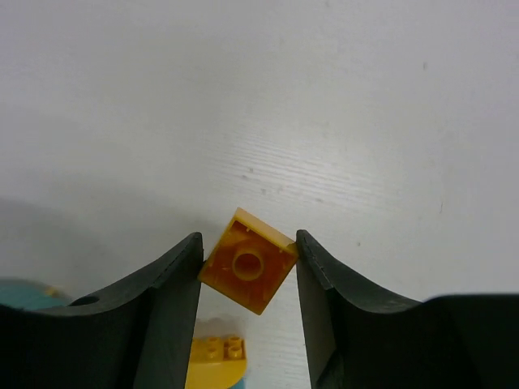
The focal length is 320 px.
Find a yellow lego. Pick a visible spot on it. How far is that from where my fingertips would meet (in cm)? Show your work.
Where the fingertips would meet: at (249, 238), depth ~ 14.9 cm
Yellow lego: at (251, 261), depth ~ 13.1 cm
Ahead = object depth - fingertip depth = 13.1 - 14.9 = -1.8 cm
Right of the fingertips ~ 0.1 cm
Down from the fingertips ~ 0.7 cm
Distance = sqrt(ahead**2 + right**2 + down**2) = sqrt((-1.8)**2 + 0.1**2 + 0.7**2) = 1.9 cm
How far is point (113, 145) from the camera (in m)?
0.234
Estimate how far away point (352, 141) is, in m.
0.252
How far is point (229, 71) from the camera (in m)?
0.243
